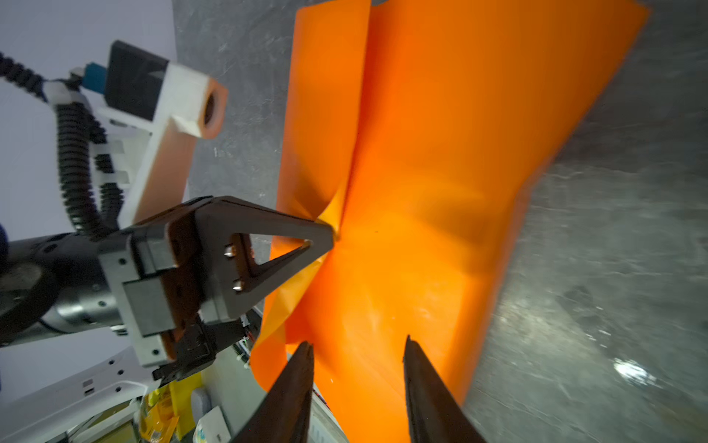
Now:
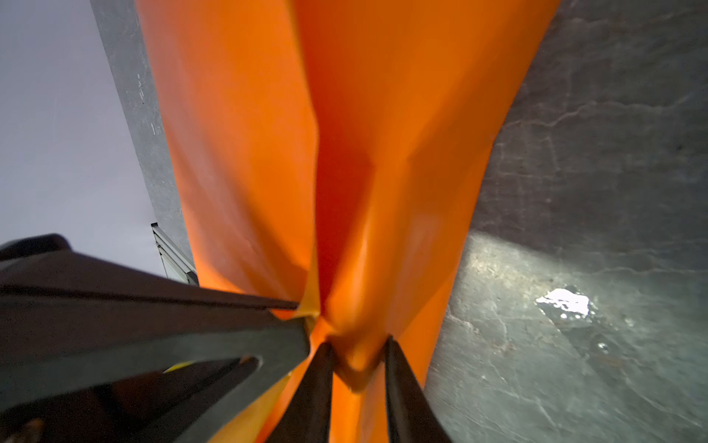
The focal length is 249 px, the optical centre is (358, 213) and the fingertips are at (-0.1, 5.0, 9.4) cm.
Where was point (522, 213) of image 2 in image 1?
[546, 234]
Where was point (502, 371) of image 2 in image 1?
[529, 357]
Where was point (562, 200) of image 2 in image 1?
[574, 225]
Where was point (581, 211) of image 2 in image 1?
[586, 234]
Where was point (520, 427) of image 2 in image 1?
[543, 405]
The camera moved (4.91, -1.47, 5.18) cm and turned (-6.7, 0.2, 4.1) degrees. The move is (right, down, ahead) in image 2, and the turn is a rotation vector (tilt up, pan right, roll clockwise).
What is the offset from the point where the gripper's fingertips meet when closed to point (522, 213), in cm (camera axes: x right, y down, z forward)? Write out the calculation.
Same point in image 1: (546, 234)
Lens distortion: small
Corrected for the turn = (546, 234) rotated by (6.7, -0.2, -4.1) degrees = (545, 191)
Parallax in x = 545 - 522 = 23 px
Pixels from centre = 545 - 358 = 187 px
Depth = (focal length * move right - pixels from centre * move ahead) / parallax = (249 * 4.91 - 187 * 5.18) / 23 = (1222.59 - 968.66) / 23 = 253.93 / 23 = 11.0 cm
Right of the camera = (x - centre x) * depth / focal length = (522 - 358) * 11.0 / 249 = 7.2 cm
Down from the camera = (y - centre y) * depth / focal length = (213 - 213) * 11.0 / 249 = 0.0 cm
Offset = (right, down, depth) - fingertips = (7.2, 0.0, 11.0) - (-0.1, 5.0, 9.4) = (7.3, -5.0, 1.6) cm
Between the fingers? no
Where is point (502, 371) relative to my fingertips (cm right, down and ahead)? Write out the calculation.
Same point in image 1: (529, 357)
Lens distortion: small
Corrected for the turn = (529, 357) rotated by (6.7, -0.2, -4.1) degrees = (527, 309)
Parallax in y = 309 - 371 = -62 px
Pixels from centre = 309 - 213 = 96 px
Depth = (focal length * move down - pixels from centre * move ahead) / parallax = (249 * (-1.47) - 96 * 5.18) / (-62) = (-366.03 - 497.28) / (-62) = -863.31 / (-62) = 13.9 cm
Right of the camera ≈ 8.1 cm
Down from the camera ≈ 8.3 cm
Offset = (right, down, depth) - fingertips = (8.1, 8.3, 13.9) - (-0.1, 5.0, 9.4) = (8.2, 3.3, 4.5) cm
Between the fingers? no
